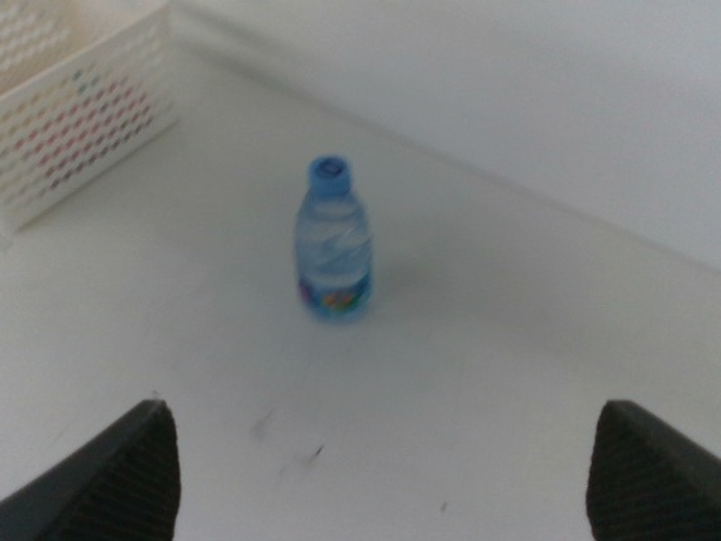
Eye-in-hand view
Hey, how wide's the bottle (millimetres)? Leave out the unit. 58
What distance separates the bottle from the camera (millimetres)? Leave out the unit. 504
